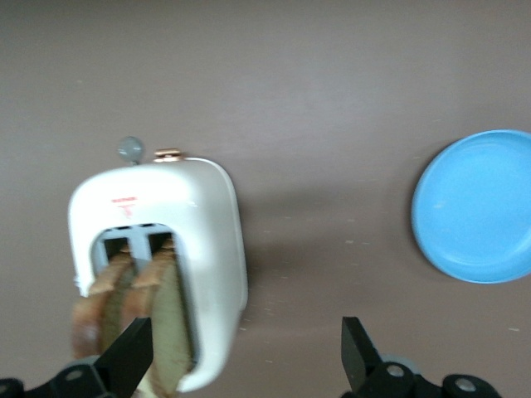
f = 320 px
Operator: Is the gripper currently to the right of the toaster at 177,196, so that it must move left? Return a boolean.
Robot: True
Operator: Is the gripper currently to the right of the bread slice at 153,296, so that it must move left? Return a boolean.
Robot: True
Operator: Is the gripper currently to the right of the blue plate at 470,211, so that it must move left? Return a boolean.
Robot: False
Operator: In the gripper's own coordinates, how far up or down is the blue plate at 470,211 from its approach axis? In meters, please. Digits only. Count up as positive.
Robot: 0.027
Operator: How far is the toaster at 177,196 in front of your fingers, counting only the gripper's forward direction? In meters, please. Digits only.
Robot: 0.115
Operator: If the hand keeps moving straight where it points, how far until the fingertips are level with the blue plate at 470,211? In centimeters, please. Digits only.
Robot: 25.9
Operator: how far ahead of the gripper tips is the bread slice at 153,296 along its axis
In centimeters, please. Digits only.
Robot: 7.8
